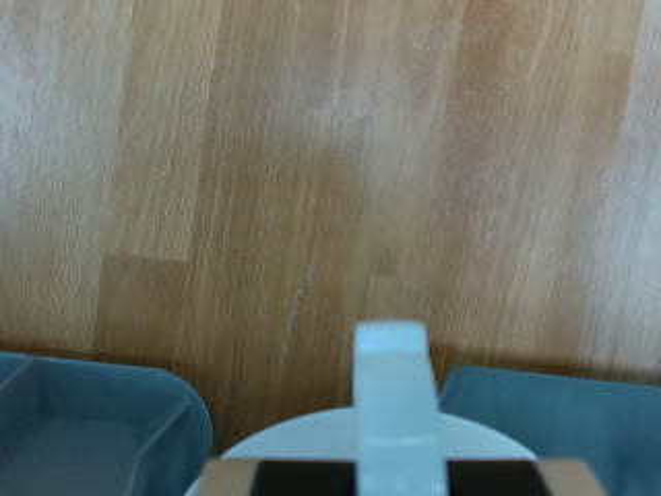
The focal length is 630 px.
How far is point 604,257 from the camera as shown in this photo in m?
0.24

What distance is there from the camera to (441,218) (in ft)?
0.74

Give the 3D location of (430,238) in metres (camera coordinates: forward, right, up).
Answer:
(0.227, 0.032, 0.003)

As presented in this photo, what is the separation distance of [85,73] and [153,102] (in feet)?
0.07

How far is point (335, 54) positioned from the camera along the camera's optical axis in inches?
8.46

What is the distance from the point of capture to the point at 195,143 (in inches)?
8.35

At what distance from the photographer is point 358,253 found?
0.22 meters

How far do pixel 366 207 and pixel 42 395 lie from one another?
0.12 metres

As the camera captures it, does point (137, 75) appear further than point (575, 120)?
No

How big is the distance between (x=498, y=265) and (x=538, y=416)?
0.05m

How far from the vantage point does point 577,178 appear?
232 millimetres

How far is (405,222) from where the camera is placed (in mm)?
225

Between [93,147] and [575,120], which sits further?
[575,120]

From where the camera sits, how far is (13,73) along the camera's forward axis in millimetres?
202

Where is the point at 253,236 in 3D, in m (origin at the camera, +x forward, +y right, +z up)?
(0.218, -0.031, 0.004)

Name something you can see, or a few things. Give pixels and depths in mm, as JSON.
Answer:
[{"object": "wooden table", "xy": [310, 166], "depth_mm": 218}]

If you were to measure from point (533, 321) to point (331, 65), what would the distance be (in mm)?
119
